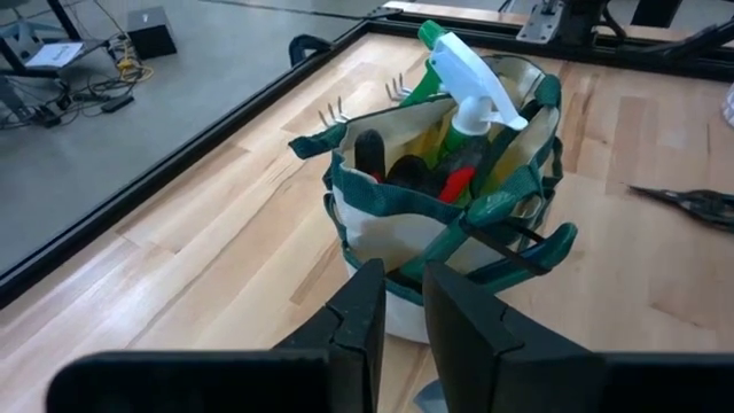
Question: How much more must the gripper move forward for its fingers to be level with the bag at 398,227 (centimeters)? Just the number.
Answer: 7.1

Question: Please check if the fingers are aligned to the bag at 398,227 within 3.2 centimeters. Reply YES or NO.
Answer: YES.

